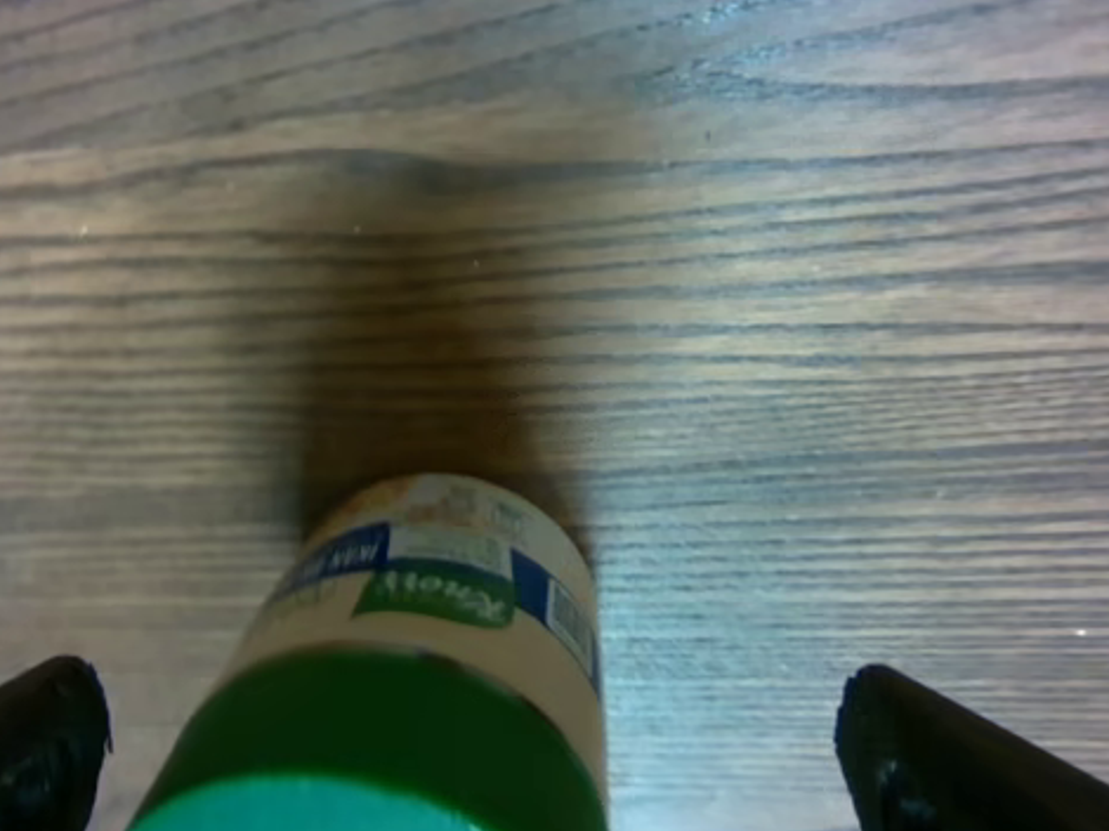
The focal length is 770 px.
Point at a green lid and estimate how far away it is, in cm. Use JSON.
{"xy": [359, 744], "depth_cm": 8.9}
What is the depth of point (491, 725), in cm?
9.6
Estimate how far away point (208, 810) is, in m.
0.09
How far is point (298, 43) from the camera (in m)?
0.14
